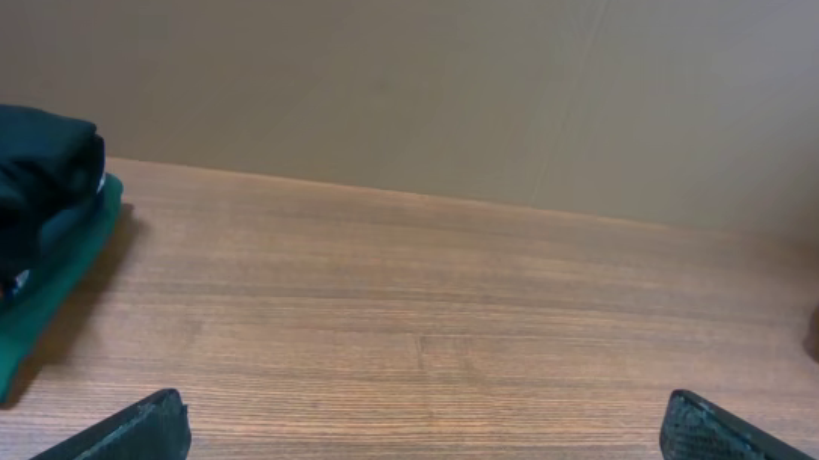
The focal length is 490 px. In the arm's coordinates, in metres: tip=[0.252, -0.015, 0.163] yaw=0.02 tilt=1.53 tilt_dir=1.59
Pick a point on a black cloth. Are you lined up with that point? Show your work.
Black cloth: pixel (24, 154)
Where the gripper would land if it went straight down: below the image
Gap right in the image ≈ -0.269 m
Gap up in the image ≈ 0.254 m
Image right, in the arm's axes = (cos(yaw), sin(yaw)) = (cos(0.02), sin(0.02)) = (1.000, 0.020)
Image up, in the arm's axes = (-sin(yaw), cos(yaw)) = (-0.020, 1.000)
Move = gap right * image right + gap up * image up = -0.269 * (1.000, 0.020) + 0.254 * (-0.020, 1.000) = (-0.274, 0.249) m
Goal = tip + move = (0.252, -0.015) + (-0.274, 0.249) = (-0.022, 0.234) m
Length of the move = sqrt((-0.274)^2 + 0.249^2) = 0.370 m
Lined up (within 0.02 m)? 0.370 >= 0.02, so no
